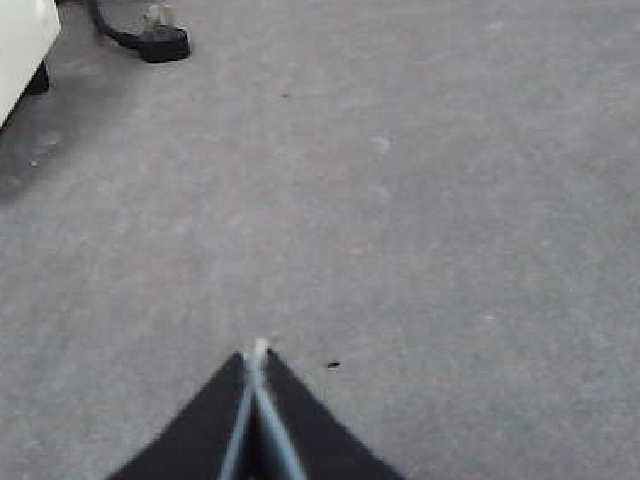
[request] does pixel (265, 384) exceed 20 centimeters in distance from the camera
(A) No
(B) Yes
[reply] (A)
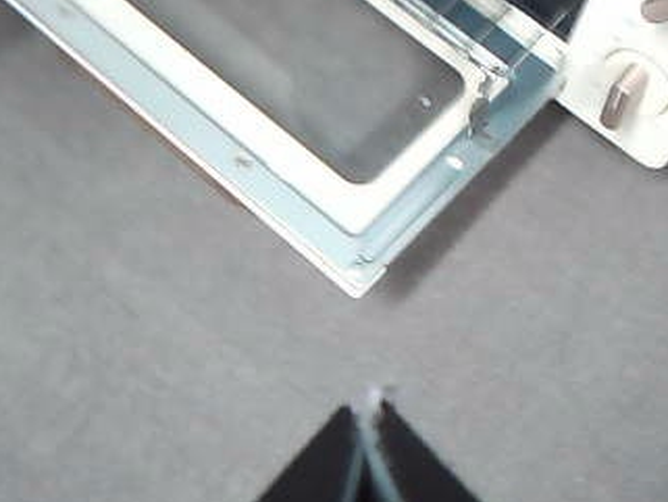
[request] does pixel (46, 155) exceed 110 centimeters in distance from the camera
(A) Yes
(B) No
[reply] (B)
